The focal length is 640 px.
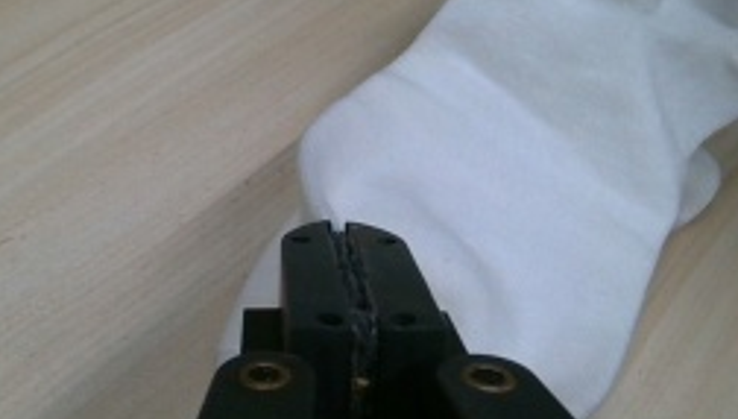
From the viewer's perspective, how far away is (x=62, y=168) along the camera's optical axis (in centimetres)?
16.1

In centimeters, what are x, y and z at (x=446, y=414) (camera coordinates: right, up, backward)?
(0.8, -2.2, -6.8)

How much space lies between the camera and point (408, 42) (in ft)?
0.74

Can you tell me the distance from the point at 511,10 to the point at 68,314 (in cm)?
13.6

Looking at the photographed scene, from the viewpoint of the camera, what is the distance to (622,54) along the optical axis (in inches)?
7.12

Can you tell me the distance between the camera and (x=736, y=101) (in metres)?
0.19

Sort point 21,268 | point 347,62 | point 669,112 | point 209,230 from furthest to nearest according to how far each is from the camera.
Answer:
1. point 347,62
2. point 669,112
3. point 209,230
4. point 21,268

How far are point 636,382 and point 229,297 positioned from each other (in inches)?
4.46

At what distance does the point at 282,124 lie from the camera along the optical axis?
191 mm

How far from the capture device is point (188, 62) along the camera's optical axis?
0.19 meters

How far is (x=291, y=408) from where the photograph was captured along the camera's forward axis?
0.206 feet

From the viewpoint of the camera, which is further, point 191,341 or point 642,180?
point 642,180

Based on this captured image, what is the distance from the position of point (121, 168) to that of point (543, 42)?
11.7cm

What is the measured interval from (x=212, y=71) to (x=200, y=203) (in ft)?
0.16

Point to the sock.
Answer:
[546, 142]

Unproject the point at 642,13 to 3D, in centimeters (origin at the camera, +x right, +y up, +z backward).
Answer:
(7.1, 5.2, -18.2)

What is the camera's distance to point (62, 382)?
0.13m

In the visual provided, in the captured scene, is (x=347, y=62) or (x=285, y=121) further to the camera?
(x=347, y=62)
